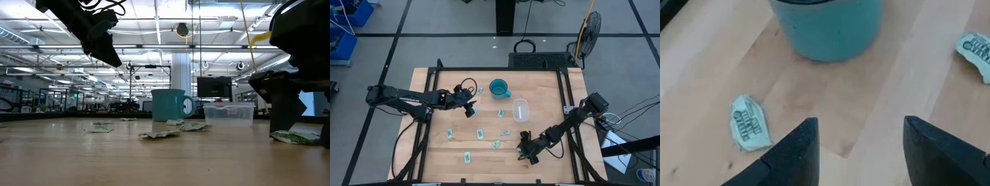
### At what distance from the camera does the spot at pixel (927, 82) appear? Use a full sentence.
In this image, the depth of the spot at pixel (927, 82) is roughly 277 millimeters.

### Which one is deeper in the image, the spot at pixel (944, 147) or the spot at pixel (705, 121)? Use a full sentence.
Between the spot at pixel (705, 121) and the spot at pixel (944, 147), the object deeper in the scene is the spot at pixel (705, 121).

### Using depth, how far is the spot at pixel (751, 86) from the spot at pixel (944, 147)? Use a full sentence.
Between the spot at pixel (751, 86) and the spot at pixel (944, 147), the distance is 245 millimeters.

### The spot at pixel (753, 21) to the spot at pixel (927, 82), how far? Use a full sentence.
The distance separating the spot at pixel (753, 21) and the spot at pixel (927, 82) is roughly 193 millimeters.

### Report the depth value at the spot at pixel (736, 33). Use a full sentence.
The z-distance from the camera to the spot at pixel (736, 33) is 335 millimeters.

